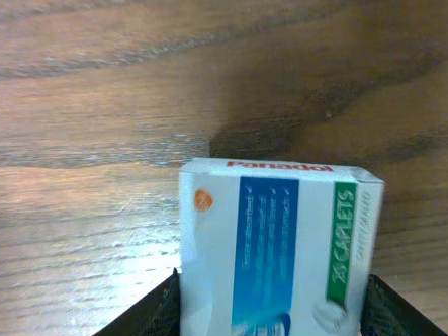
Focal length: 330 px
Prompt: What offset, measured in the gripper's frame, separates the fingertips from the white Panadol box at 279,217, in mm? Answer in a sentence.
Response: Using the gripper's own axes, the move from the fingertips to the white Panadol box at 279,217 is 2 mm to the right, 32 mm up and 7 mm back.

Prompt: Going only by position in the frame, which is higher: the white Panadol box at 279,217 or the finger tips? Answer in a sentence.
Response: In the frame, the white Panadol box at 279,217 appears higher than the finger tips.

